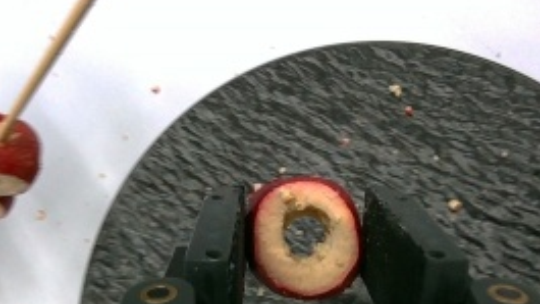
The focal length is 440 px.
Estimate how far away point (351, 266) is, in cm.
8.4
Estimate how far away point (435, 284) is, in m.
0.069
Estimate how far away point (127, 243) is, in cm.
19.1
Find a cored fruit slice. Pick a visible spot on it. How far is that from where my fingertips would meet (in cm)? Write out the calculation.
Where the fingertips would meet: pixel (301, 215), depth ≈ 11.2 cm
Cored fruit slice: pixel (312, 276), depth ≈ 8.4 cm
Forward = object depth - fingertip depth = 8.4 - 11.2 = -2.8 cm
Right of the fingertips ≈ 0.0 cm
Down from the fingertips ≈ 1.0 cm
Total distance = √(forward² + right² + down²) = √((-2.8)² + 0.0² + 1.0²) = 3.0 cm
